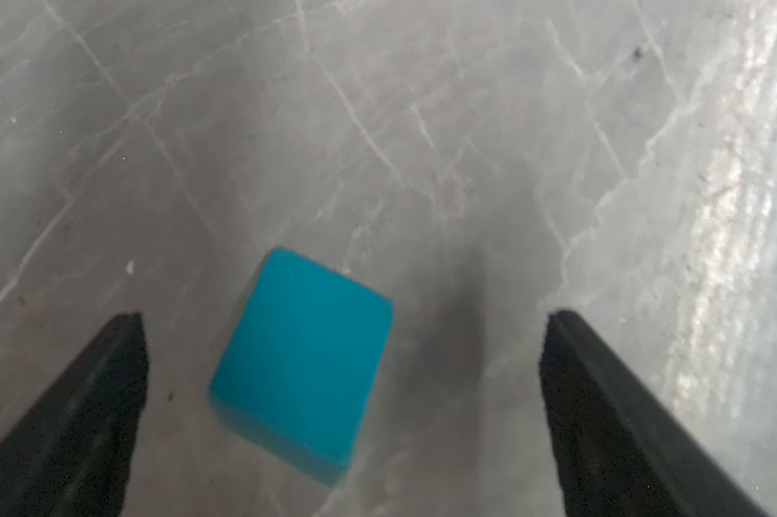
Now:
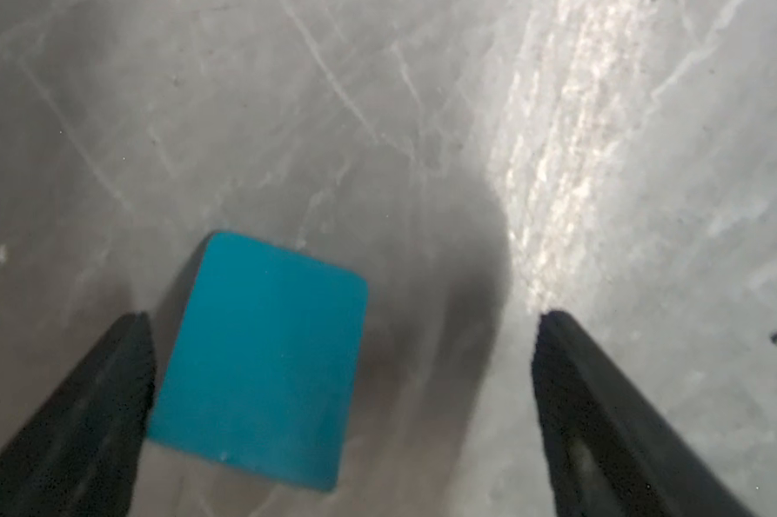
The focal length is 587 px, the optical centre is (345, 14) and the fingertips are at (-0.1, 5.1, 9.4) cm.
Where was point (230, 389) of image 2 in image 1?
[278, 377]
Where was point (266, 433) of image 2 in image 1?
[300, 424]
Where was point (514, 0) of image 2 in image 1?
[510, 66]
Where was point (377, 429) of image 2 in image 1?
[416, 445]
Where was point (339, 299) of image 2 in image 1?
[370, 316]
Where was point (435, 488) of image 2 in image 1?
[474, 513]
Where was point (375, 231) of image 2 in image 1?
[406, 263]
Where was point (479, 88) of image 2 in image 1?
[486, 140]
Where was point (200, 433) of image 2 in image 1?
[251, 421]
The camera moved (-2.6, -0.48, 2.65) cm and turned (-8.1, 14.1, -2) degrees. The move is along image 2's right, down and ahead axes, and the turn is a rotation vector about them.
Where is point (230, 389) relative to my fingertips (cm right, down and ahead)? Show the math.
In image 1: (278, 377)
Lens distortion: small
With the camera's turn undone = (278, 377) rotated by (8.1, -14.1, 2) degrees = (124, 283)
Parallax in x = 124 - 230 = -106 px
Pixels from centre = 124 - 345 = -221 px
Depth = (focal length * move right - pixels from centre * move ahead) / parallax = (587 * (-2.6) - (-221) * 2.65) / (-106) = (-1526.2 - (-585.65)) / (-106) = -940.55 / (-106) = 8.9 cm
Right of the camera ≈ -1.7 cm
Down from the camera ≈ 5.3 cm
From the fingertips = (right, down, depth) - fingertips = (-1.7, 5.3, 8.9) - (-0.1, 5.1, 9.4) = (-1.6, 0.2, -0.5) cm
Would the fingertips close on that exact spot? yes
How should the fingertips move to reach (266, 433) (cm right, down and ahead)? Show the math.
In image 1: (300, 424)
Lens distortion: small
With the camera's turn undone = (300, 424) rotated by (8.1, -14.1, 2) degrees = (146, 324)
Parallax in x = 146 - 266 = -120 px
Pixels from centre = 146 - 345 = -199 px
Depth = (focal length * move right - pixels from centre * move ahead) / parallax = (587 * (-2.6) - (-199) * 2.65) / (-120) = (-1526.2 - (-527.35)) / (-120) = -998.85 / (-120) = 8.3 cm
Right of the camera ≈ -1.1 cm
Down from the camera ≈ 5.6 cm
From the fingertips = (right, down, depth) - fingertips = (-1.1, 5.6, 8.3) - (-0.1, 5.1, 9.4) = (-1.0, 0.5, -1.1) cm
Would the fingertips close on that exact spot? yes
